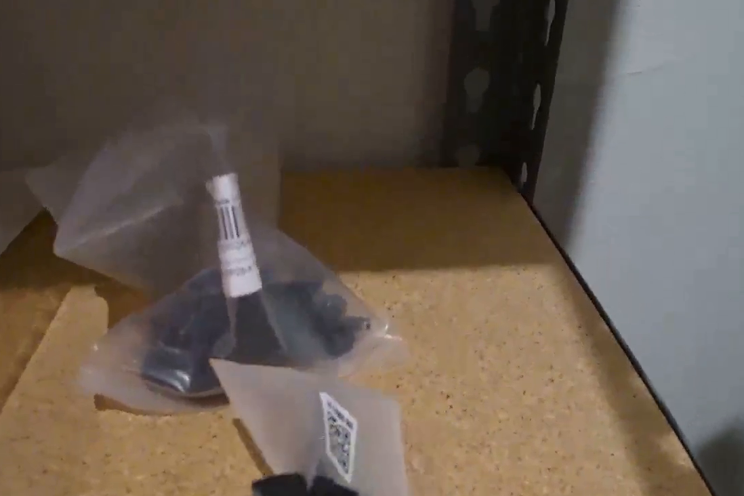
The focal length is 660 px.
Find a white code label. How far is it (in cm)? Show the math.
Location: (240, 278)
Edges: (217, 177), (244, 295)
Size in pixels = √((244 − 217)² + (295 − 177)²) = 121 px
Physical size ≈ 3.1 cm
Depth = focal length × physical size ÷ size in pixels = 660 × 3.1 ÷ 121 = 16.9 cm
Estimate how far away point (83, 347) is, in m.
0.222
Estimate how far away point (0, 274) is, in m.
0.258
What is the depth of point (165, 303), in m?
0.196
